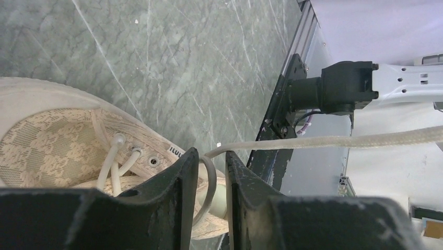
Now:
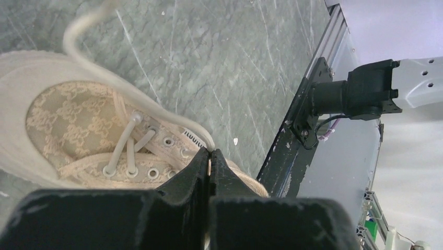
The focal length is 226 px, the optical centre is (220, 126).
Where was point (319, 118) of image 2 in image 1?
[297, 114]
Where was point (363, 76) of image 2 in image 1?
[338, 74]
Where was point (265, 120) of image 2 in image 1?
[246, 121]
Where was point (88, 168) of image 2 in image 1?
hidden
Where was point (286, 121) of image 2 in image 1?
[265, 120]
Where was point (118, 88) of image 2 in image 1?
[97, 111]
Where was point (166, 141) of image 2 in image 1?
[152, 161]
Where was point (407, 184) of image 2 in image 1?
[375, 164]
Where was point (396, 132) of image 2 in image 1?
[364, 117]
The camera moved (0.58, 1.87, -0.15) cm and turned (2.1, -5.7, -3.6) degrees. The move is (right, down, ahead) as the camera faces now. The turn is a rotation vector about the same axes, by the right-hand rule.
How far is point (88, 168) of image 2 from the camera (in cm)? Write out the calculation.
Match in image 1: hidden, so can't triangulate
Estimated depth ≈ 15.0 cm
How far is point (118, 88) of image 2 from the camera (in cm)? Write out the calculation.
Match in image 1: (97, 111)
Lens distortion: small
With the camera's turn undone = (97, 111) rotated by (-2.1, 5.7, 3.6) degrees = (126, 113)
Parallax in y = 113 - 88 = 25 px
Pixels from centre = 113 - 126 = -13 px
Depth = (focal length * move down - pixels from centre * move ahead) / parallax = (226 * 1.87 - (-13) * (-0.15)) / 25 = (422.62 - 1.95) / 25 = 420.67 / 25 = 16.8 cm
